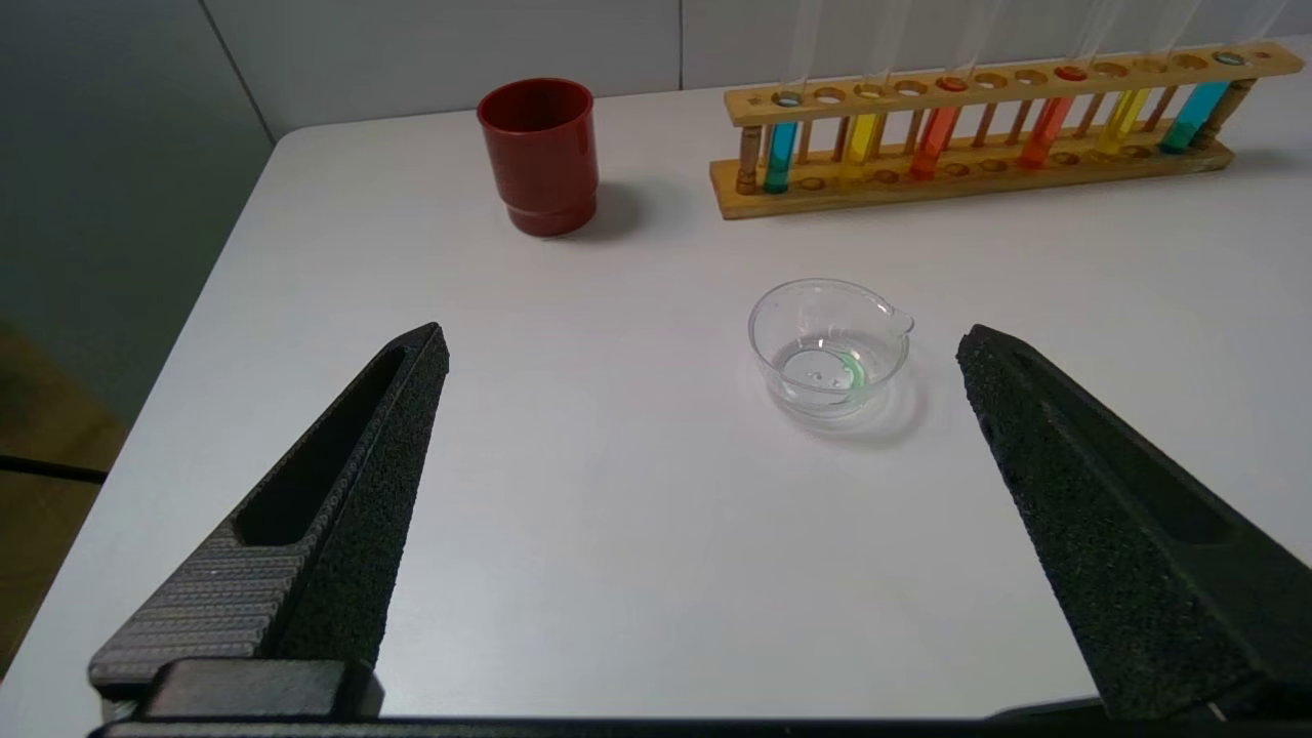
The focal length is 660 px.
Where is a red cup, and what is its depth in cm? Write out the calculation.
Location: (541, 153)
Endpoints: (533, 79), (544, 237)
Apparent span = √((544 - 533)² + (237 - 79)²) = 158 px
Real span ≈ 11.5 cm
Depth = focal length × real span / apparent span = 660 × 11.5 / 158 = 48.0 cm
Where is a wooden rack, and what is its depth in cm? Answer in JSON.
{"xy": [984, 132], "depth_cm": 51.7}
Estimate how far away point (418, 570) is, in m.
0.335
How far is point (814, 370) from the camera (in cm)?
40.3
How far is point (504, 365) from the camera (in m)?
0.422
